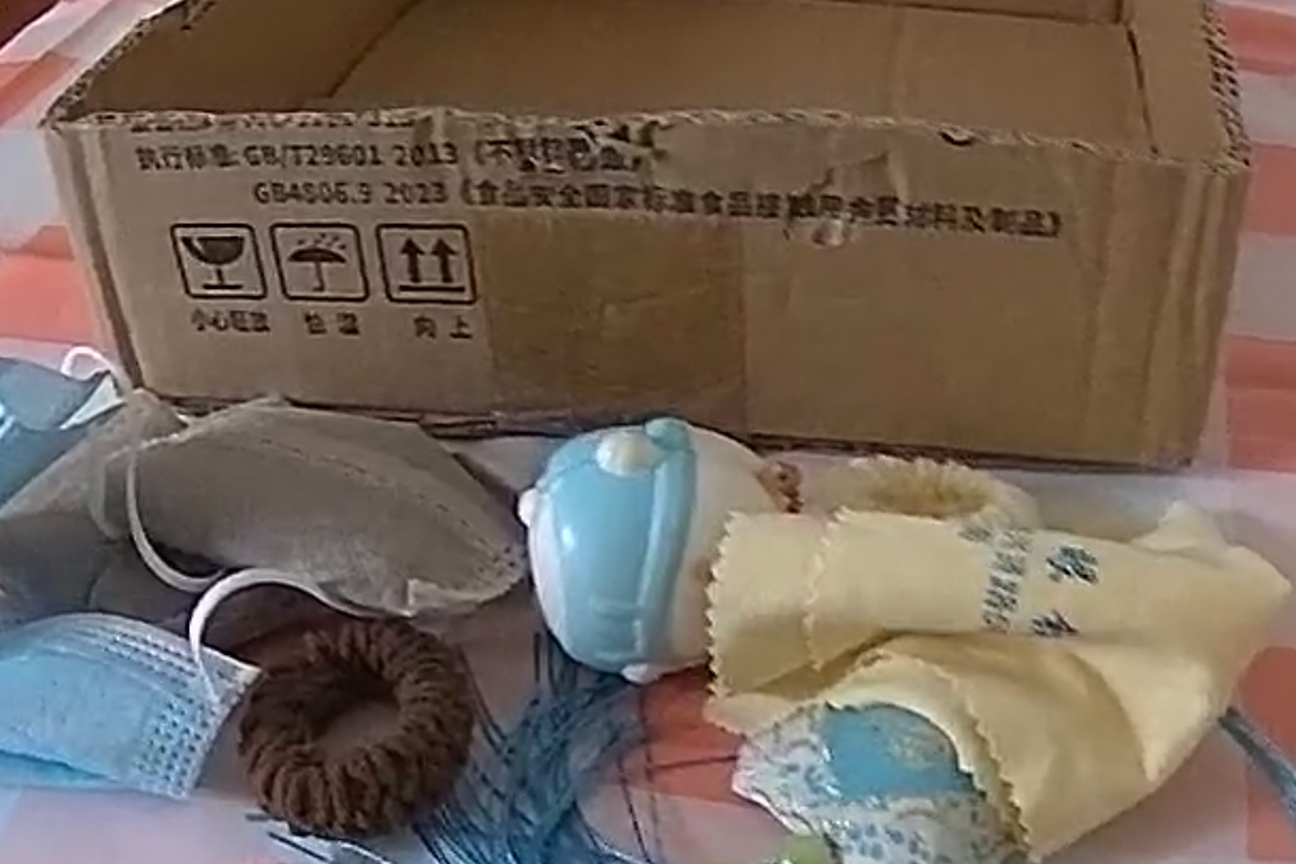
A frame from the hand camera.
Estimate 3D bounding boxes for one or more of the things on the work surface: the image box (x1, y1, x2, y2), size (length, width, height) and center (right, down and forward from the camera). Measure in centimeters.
1. blue round toy: [519, 417, 792, 683], [4.4, 2.7, 4.3], [0.1, 2.5, 28.3] cm

